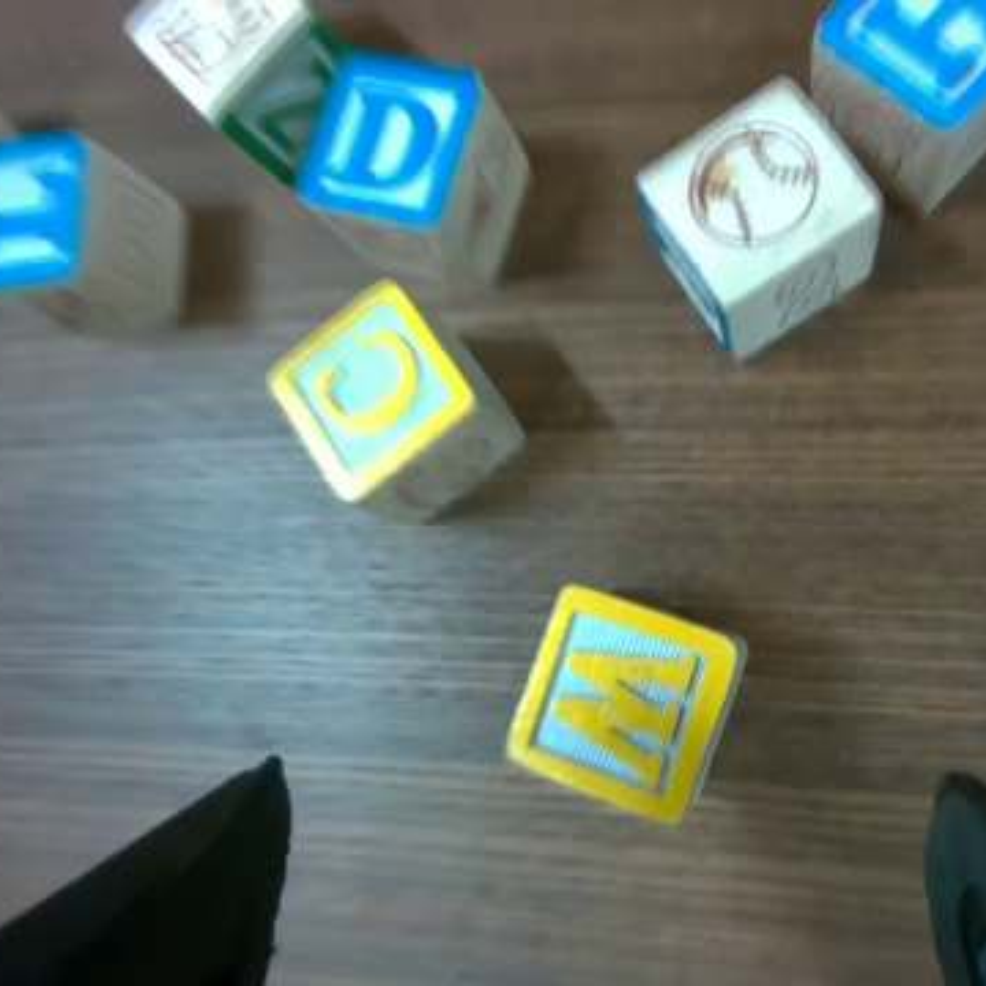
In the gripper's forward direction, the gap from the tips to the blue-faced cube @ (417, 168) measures 94 millimetres.
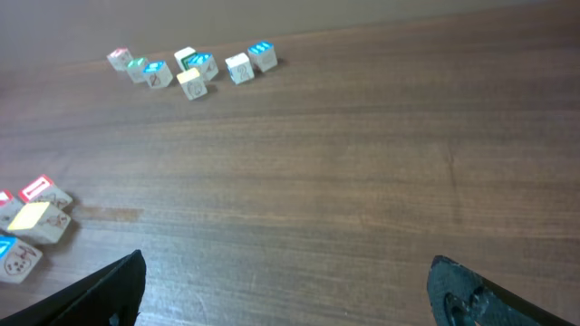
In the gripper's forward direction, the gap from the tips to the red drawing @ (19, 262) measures 128 millimetres.
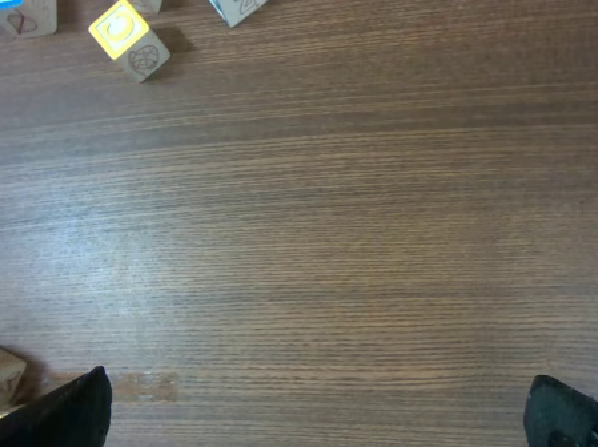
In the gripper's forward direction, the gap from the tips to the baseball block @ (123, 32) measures 214 millimetres.
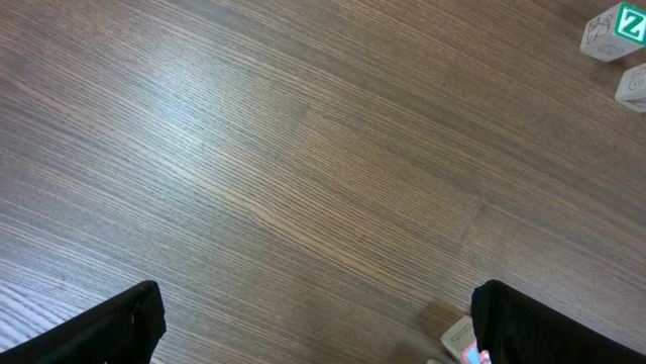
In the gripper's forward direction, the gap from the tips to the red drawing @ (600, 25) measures 238 millimetres.
